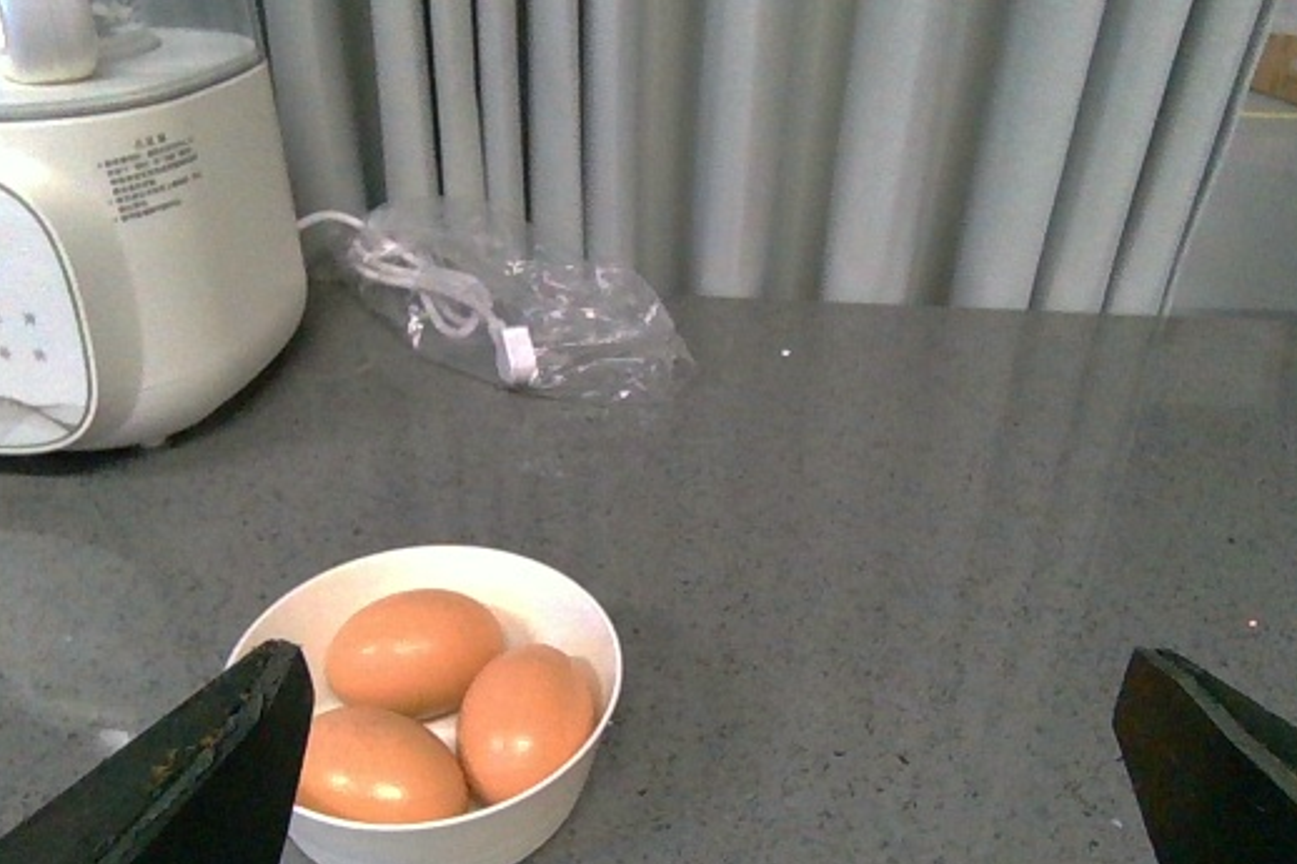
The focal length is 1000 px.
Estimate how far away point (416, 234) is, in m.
0.636
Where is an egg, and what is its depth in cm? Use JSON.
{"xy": [416, 649], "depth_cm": 31.5}
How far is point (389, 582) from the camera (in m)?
0.343
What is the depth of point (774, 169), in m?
0.669
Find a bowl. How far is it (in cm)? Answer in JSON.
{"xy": [569, 612], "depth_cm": 33.3}
